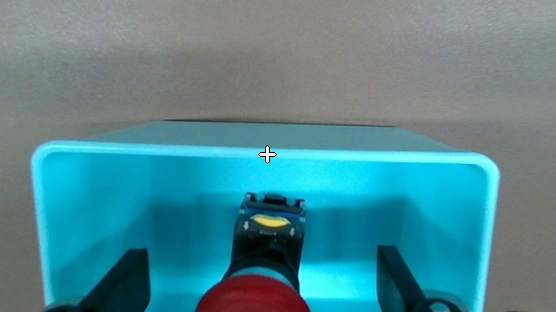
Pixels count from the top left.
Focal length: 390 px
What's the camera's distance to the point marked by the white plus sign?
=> The camera's distance to the point marked by the white plus sign comes out to 11.6 cm.
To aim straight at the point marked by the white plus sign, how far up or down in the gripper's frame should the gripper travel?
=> Viewed through the wrist-mounted camera, the point marked by the white plus sign is displaced vertically from the gripper's boresight by 5.3 cm up.
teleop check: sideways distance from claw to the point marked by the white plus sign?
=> The arm's lateral step to align the jaws with the point marked by the white plus sign is 0.4 cm right.
